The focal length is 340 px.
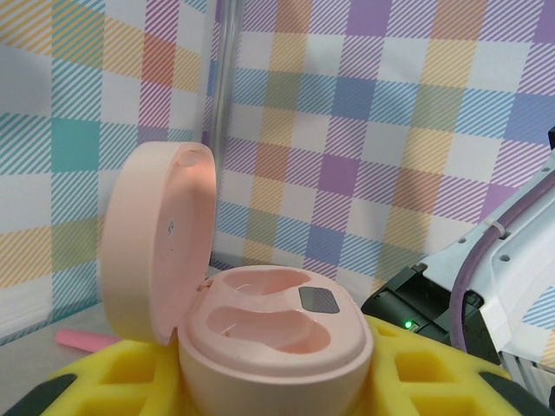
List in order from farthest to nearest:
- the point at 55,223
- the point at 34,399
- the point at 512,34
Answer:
the point at 512,34, the point at 55,223, the point at 34,399

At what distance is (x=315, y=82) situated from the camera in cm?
80.0

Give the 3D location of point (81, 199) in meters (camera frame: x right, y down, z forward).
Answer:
(-0.342, -0.017, 0.605)

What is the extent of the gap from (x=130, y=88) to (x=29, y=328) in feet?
1.510

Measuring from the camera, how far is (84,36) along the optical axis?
543 millimetres

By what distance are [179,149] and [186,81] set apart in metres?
0.792

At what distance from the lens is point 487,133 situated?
2.200 feet

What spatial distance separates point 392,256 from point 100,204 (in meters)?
0.630

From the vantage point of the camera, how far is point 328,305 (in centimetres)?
7.6

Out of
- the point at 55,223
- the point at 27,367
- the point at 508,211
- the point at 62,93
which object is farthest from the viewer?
the point at 55,223

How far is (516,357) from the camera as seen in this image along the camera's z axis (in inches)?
27.25

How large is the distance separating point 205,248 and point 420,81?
29.50 inches

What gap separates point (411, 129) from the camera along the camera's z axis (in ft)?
2.389

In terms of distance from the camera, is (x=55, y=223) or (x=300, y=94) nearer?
(x=55, y=223)

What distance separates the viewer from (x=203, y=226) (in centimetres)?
9.2

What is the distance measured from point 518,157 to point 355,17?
44.3 centimetres

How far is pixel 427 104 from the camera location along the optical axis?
2.323 ft

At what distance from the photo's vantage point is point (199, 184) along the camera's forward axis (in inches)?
3.41

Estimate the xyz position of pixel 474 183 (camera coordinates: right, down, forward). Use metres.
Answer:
(0.414, -0.053, 0.692)

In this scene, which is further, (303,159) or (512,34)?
(303,159)

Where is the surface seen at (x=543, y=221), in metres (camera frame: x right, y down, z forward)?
(0.192, 0.009, 0.239)

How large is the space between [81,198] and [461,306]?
610 millimetres

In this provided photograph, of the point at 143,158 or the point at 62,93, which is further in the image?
the point at 62,93
